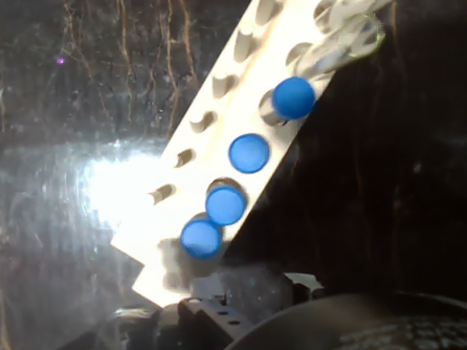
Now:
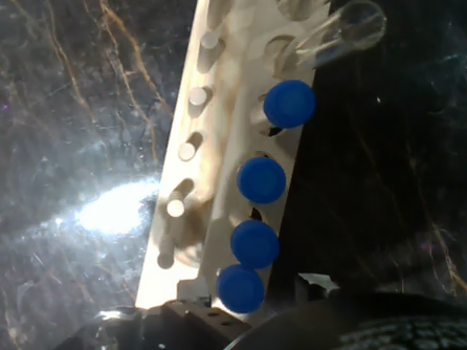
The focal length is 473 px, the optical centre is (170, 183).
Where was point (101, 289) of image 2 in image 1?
[85, 220]
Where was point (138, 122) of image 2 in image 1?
[167, 87]
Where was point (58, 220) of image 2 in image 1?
[69, 148]
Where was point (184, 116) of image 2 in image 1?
[208, 94]
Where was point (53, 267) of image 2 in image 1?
[52, 187]
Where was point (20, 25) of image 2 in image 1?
out of view
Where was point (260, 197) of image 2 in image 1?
[242, 165]
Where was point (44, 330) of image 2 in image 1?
[26, 239]
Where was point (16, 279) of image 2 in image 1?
[17, 186]
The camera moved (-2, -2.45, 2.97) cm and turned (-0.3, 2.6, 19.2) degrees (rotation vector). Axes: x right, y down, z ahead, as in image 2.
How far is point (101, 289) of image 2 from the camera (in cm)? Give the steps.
Same point in image 1: (85, 220)
Lens distortion: small
With the camera's turn undone = (85, 220) rotated by (0.3, -2.6, -19.2) degrees = (80, 248)
Shift in y = 248 - 289 = -41 px
Pixels from centre = 248 - 183 = 65 px
Depth = (focal length * move down - pixels from centre * move ahead) / shift = (473 * (-2.45) - 65 * 2.97) / (-41) = (-1158.85 - 193.05) / (-41) = -1351.9 / (-41) = 33.0 cm
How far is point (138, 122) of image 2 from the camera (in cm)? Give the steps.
Same point in image 1: (167, 87)
Lens distortion: small
With the camera's turn undone = (167, 87) rotated by (0.3, -2.6, -19.2) degrees = (114, 94)
Shift in y = 94 - 122 = -28 px
Pixels from centre = 94 - 183 = -89 px
Depth = (focal length * move down - pixels from centre * move ahead) / shift = (473 * (-2.45) - (-89) * 2.97) / (-28) = (-1158.85 - (-264.33)) / (-28) = -894.52 / (-28) = 31.9 cm
